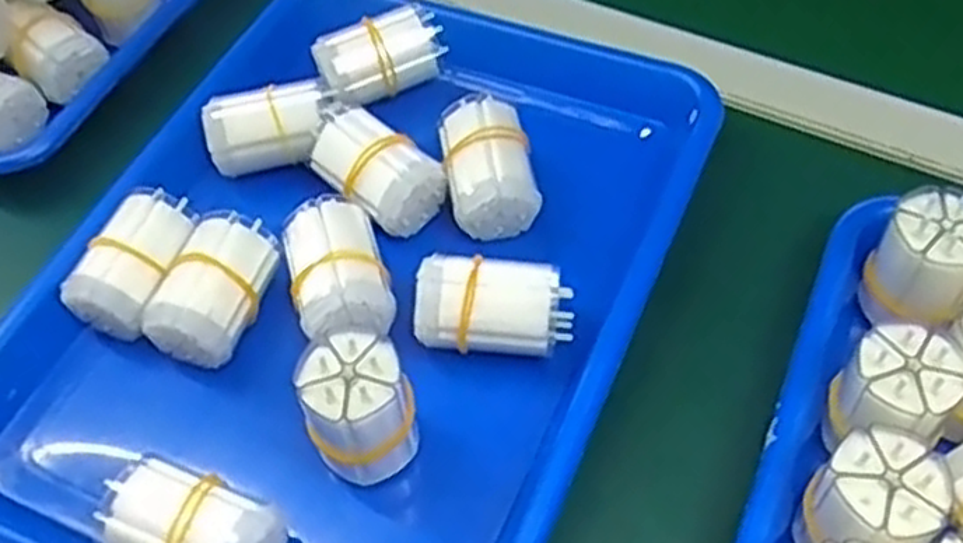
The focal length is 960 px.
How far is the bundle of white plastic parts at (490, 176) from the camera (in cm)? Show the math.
Endpoints: (477, 94), (504, 238)
True span ≈ 6.8 cm
Span in pixels = √((504 − 477)² + (238 − 94)²) = 147 px
Depth = focal length × true span ÷ span in pixels = 960 × 6.8 ÷ 147 = 44.4 cm
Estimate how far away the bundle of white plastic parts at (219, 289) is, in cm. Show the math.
Endpoints: (261, 220), (173, 358)
True span ≈ 7.0 cm
Span in pixels = √((261 − 173)² + (358 − 220)²) = 164 px
Depth = focal length × true span ÷ span in pixels = 960 × 7.0 ÷ 164 = 41.0 cm
